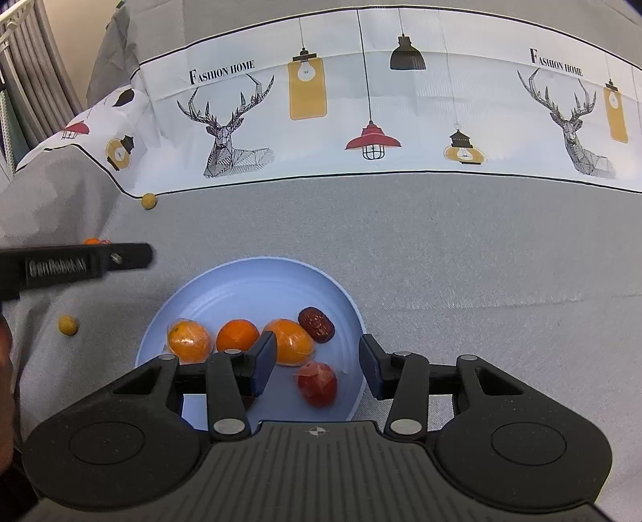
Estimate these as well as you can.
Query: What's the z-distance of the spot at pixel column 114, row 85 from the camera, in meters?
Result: 0.511 m
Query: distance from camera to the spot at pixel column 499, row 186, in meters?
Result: 0.327 m
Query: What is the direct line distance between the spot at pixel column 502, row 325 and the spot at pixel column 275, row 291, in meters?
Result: 0.205 m
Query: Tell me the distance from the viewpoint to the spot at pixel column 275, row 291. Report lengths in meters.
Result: 0.271 m
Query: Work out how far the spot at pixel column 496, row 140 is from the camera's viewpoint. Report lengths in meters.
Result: 0.372 m
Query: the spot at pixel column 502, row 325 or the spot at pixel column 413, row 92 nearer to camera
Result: the spot at pixel column 502, row 325
